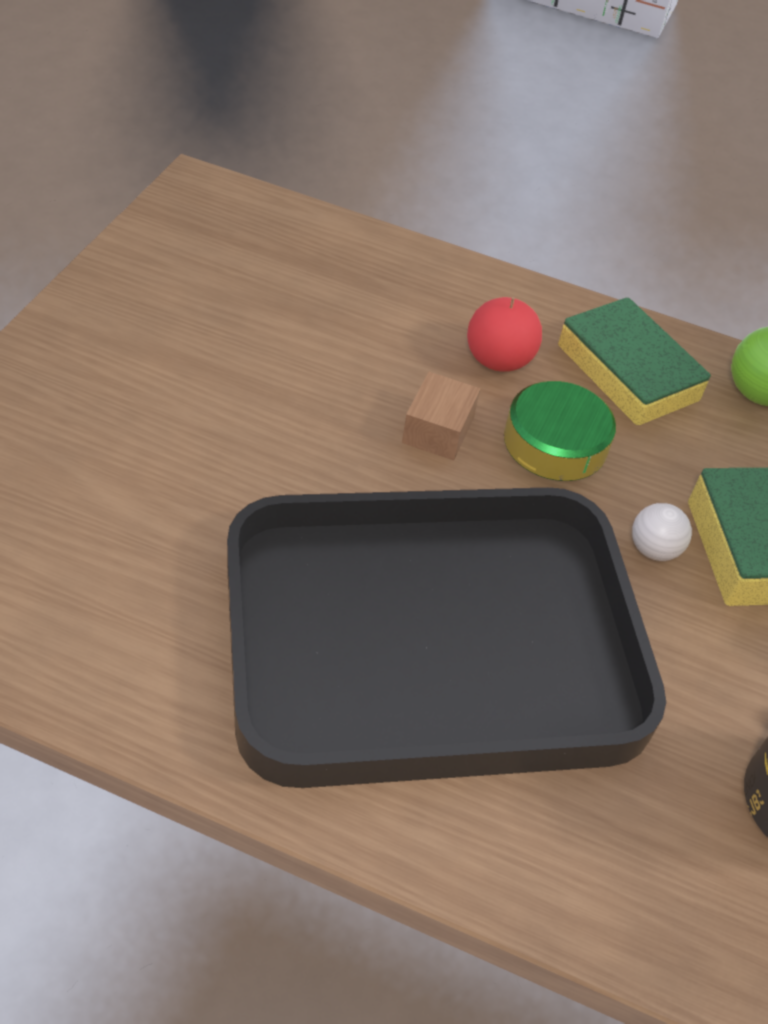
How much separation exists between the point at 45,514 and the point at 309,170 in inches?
68.05

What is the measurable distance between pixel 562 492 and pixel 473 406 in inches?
4.26

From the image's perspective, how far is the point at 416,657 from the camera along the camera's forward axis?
0.770 meters

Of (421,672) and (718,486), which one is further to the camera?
(718,486)

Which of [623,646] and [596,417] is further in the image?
[596,417]

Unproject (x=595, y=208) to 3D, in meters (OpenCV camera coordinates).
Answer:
(0.449, -0.644, 2.405)

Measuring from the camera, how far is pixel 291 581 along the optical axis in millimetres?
800

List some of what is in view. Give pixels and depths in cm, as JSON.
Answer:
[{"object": "can", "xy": [559, 430], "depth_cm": 88.0}, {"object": "ball", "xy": [661, 532], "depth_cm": 82.0}]

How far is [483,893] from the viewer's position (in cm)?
67.1

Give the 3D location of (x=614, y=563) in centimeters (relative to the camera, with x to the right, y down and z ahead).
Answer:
(16.4, 3.7, 80.5)

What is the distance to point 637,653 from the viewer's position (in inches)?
30.14

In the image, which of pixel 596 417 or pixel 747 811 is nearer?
pixel 747 811

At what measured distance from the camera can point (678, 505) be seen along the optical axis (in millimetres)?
889

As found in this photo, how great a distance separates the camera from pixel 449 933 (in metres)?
0.665

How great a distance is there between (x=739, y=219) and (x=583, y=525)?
5.951 feet

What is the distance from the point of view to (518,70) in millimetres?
2751

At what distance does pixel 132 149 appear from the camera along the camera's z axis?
237.2cm

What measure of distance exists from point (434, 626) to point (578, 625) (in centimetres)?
10.3
